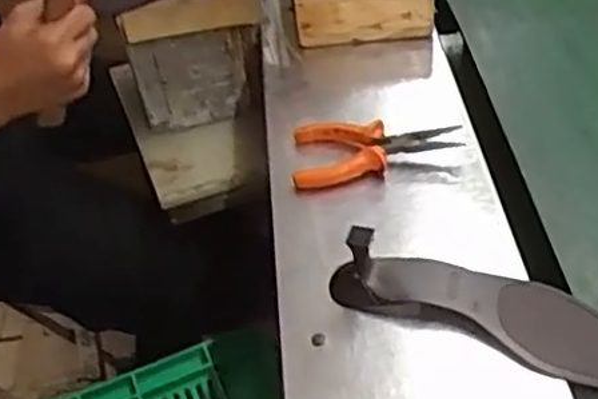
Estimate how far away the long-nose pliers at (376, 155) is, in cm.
73.3
